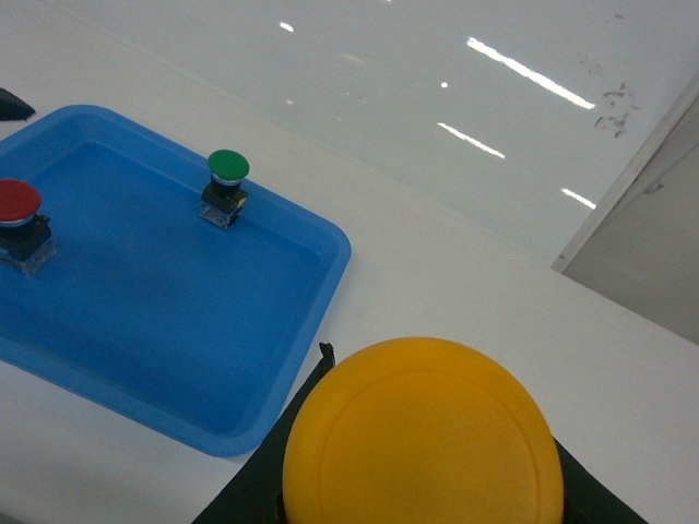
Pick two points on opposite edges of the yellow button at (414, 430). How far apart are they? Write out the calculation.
True span ≈ 3.9 cm
Edges: (291, 430), (549, 430)
Apparent span = 549 − 291 = 258 px
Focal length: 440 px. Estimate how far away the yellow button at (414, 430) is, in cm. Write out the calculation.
Depth = focal length × true span / apparent span = 440 × 3.9 / 258 = 6.7 cm
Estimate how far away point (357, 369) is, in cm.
6.8
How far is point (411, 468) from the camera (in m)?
0.062
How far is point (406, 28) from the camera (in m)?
0.535
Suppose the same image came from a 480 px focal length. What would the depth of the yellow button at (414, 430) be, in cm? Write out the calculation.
Depth = focal length × true span / apparent span = 480 × 3.9 / 258 = 7.3 cm
